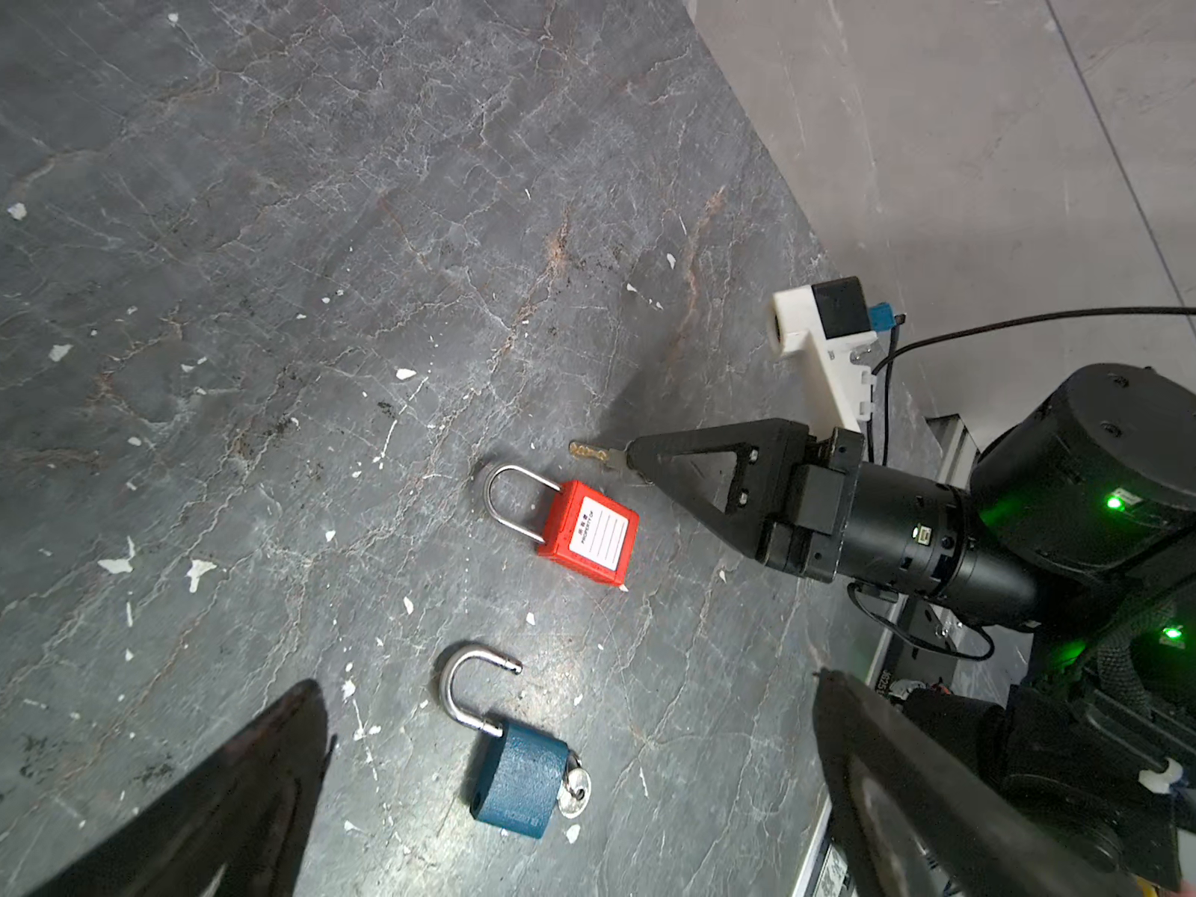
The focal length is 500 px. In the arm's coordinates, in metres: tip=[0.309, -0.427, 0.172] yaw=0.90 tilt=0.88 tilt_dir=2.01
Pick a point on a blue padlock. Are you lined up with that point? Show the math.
Blue padlock: pixel (531, 774)
Spot straight below the gripper: (405, 644)
Error right in the picture ≈ 0.059 m
Error up in the picture ≈ -0.054 m
Picture right, in the arm's axes = (cos(yaw), sin(yaw)) = (cos(0.90), sin(0.90)) = (0.622, 0.783)
Picture up, in the arm's axes = (-sin(yaw), cos(yaw)) = (-0.783, 0.622)
Move = error right · picture right + error up · picture up = 0.059 · (0.622, 0.783) + (-0.054) · (-0.783, 0.622) = (0.079, 0.013) m
New position = tip + move = (0.309, -0.427) + (0.079, 0.013) = (0.388, -0.414) m
Distance to move = √(0.079² + 0.013²) = 0.080 m
Lined up (within 0.02 m)? 0.080 ≥ 0.02, so no
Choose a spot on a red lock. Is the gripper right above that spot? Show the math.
Red lock: pixel (591, 528)
Spot straight below the gripper: (405, 644)
Error right in the picture ≈ 0.085 m
Error up in the picture ≈ 0.050 m
Picture right, in the arm's axes = (cos(yaw), sin(yaw)) = (cos(0.90), sin(0.90)) = (0.622, 0.783)
Picture up, in the arm's axes = (-sin(yaw), cos(yaw)) = (-0.783, 0.622)
Move = error right · picture right + error up · picture up = 0.085 · (0.622, 0.783) + 0.050 · (-0.783, 0.622) = (0.014, 0.098) m
New position = tip + move = (0.309, -0.427) + (0.014, 0.098) = (0.323, -0.329) m
Distance to move = √(0.014² + 0.098²) = 0.099 m
Lined up (within 0.02 m)? 0.099 ≥ 0.02, so no
